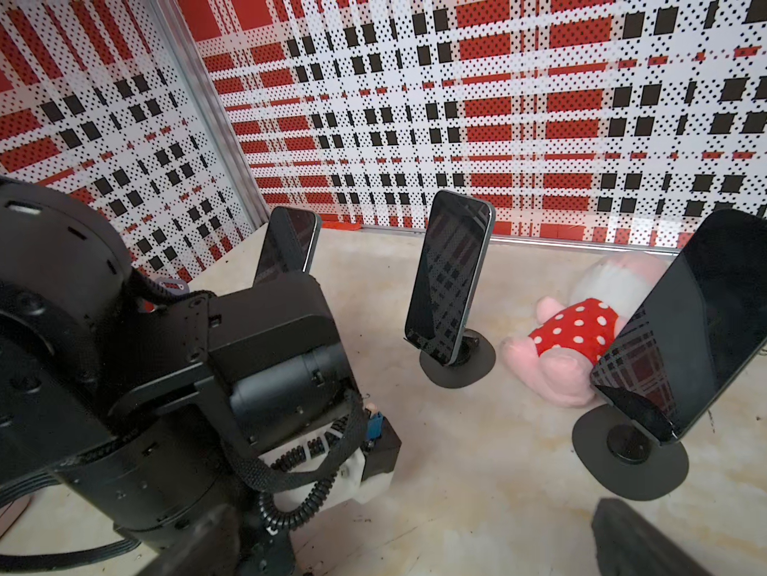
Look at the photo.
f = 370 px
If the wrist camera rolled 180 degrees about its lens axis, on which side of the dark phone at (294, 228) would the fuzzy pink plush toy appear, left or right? left
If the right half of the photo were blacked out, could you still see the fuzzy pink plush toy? no
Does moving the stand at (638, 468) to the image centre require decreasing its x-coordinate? yes
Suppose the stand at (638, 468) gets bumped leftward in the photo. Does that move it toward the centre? yes
